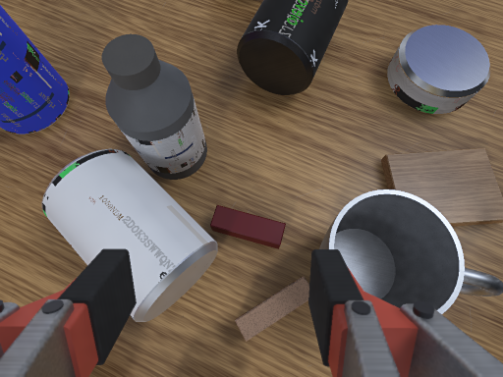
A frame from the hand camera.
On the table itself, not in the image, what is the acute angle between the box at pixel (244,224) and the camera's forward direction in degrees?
75
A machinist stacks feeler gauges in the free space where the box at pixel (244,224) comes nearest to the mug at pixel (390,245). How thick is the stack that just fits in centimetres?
3.0
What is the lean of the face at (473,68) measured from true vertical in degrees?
90
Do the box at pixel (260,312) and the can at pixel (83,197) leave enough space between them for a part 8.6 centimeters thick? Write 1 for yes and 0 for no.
0
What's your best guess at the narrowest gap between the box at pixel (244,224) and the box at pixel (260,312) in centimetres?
2.9
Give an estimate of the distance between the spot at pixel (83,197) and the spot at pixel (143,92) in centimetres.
7.8
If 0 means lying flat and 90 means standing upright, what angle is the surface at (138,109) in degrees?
56
